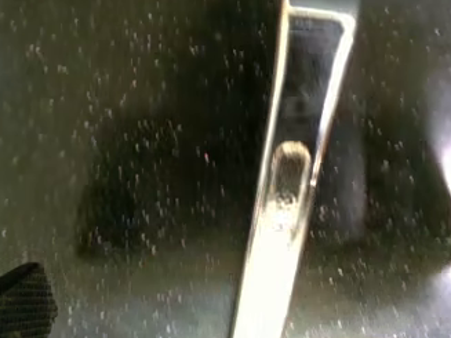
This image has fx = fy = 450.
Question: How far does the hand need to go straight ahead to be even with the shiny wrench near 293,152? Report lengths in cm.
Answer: 1.4 cm

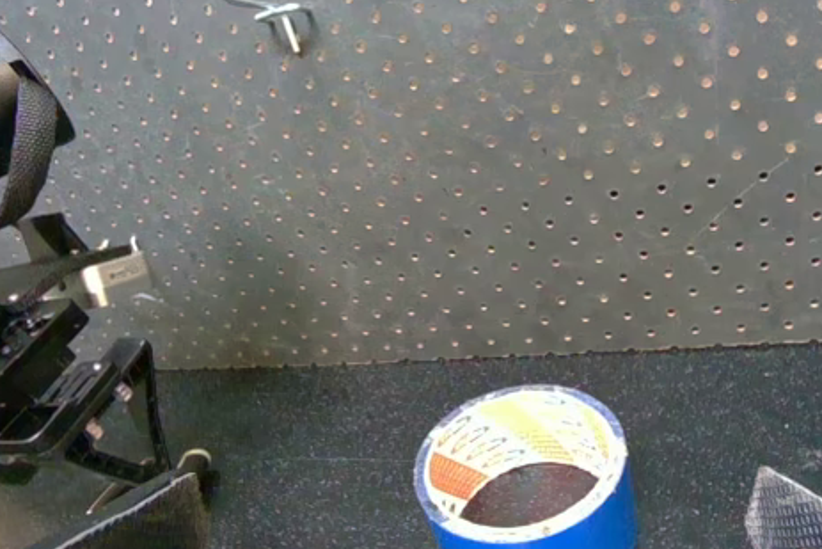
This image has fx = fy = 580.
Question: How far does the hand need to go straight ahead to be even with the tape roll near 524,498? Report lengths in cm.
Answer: 13.5 cm

